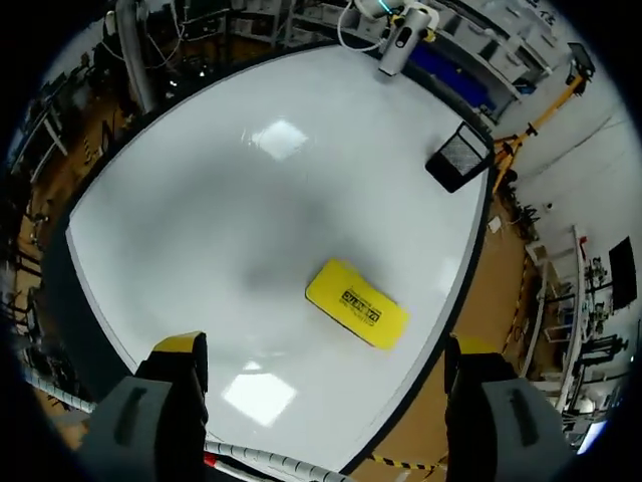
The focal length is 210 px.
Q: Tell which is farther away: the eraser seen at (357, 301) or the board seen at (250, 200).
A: the board
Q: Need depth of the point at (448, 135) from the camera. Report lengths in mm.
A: 391 mm
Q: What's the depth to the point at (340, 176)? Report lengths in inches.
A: 10.9 in
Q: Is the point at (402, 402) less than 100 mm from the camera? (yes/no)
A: no
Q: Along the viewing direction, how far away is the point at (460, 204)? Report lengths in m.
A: 0.321 m
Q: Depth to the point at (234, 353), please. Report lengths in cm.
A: 18.4 cm
